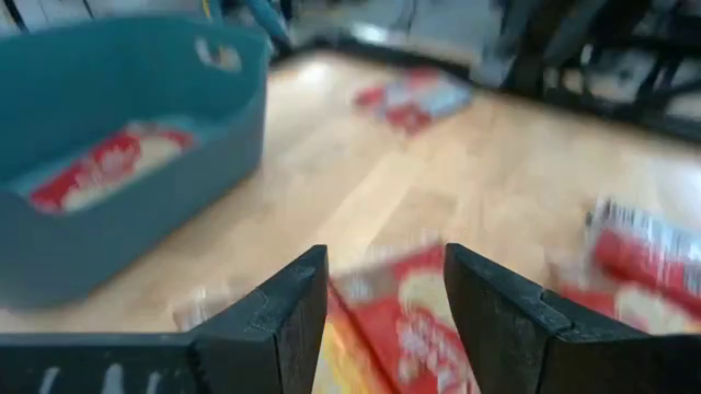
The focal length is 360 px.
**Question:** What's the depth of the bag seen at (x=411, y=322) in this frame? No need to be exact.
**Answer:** Roughly 9 in.

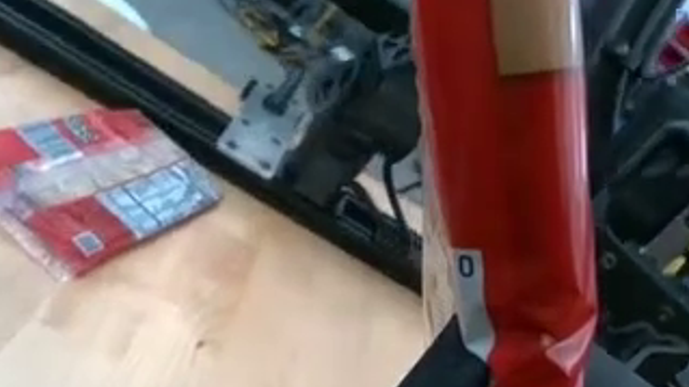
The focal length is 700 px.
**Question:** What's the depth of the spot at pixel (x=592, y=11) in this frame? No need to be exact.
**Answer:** Roughly 14 in.

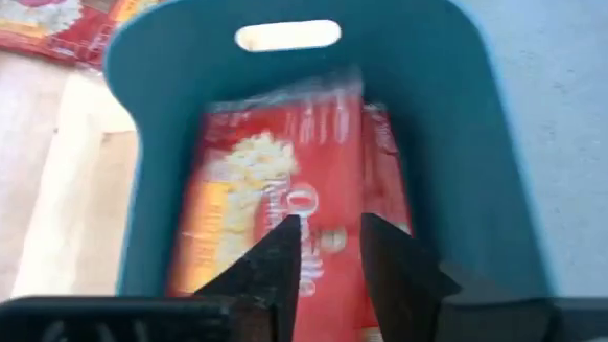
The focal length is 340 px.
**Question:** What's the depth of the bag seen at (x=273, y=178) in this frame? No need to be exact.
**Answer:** Roughly 7 in.

